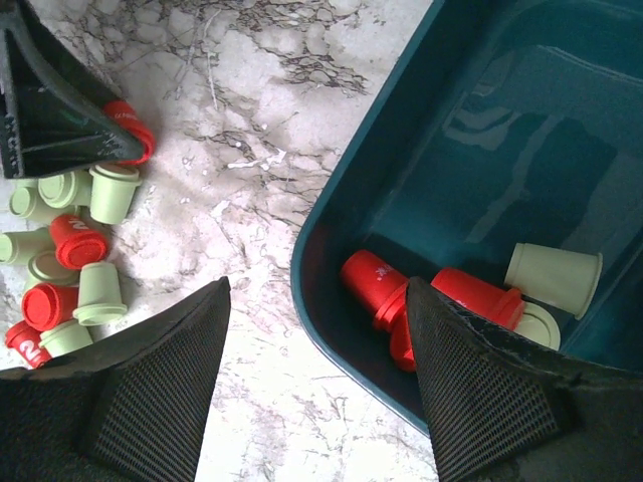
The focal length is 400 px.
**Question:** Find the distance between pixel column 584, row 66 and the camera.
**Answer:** Roughly 21.0cm

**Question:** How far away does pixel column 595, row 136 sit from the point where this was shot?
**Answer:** Roughly 20.8cm

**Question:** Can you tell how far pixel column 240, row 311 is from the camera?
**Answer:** Roughly 28.1cm

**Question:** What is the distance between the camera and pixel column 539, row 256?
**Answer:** Roughly 19.4cm

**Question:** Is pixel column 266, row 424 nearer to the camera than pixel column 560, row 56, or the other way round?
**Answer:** Pixel column 560, row 56

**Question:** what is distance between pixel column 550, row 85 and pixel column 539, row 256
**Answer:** Roughly 9.8cm

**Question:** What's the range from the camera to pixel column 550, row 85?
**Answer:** Roughly 21.6cm

